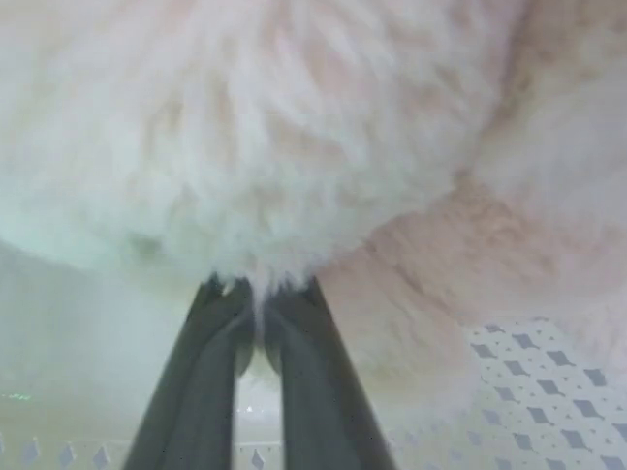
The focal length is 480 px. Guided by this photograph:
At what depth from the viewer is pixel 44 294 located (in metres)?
0.180

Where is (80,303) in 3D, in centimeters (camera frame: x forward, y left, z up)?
(18.5, 9.5, -2.8)

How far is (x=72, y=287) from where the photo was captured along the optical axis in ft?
0.598

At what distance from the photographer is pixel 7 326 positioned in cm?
17.5

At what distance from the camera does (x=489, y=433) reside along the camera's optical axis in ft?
0.652

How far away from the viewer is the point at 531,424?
193 millimetres

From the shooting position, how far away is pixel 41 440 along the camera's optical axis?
16.1cm

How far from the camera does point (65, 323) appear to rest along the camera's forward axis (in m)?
0.183

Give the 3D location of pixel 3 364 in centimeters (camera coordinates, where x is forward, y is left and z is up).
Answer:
(17.2, 11.9, -5.0)

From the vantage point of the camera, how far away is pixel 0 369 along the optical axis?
172 millimetres

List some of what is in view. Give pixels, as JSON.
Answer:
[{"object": "fluffy cream-beige plush teddy bear", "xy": [201, 78]}]
